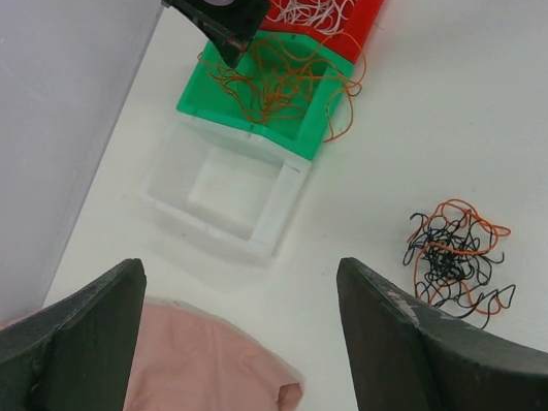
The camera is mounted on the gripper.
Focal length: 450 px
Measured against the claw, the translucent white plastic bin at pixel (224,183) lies left.
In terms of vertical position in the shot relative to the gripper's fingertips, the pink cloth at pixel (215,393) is further down.
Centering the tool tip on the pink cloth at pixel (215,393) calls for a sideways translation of 32 millimeters to the left.
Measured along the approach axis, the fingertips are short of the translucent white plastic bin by 319 millimeters.
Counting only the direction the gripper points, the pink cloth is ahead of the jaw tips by 75 millimeters.
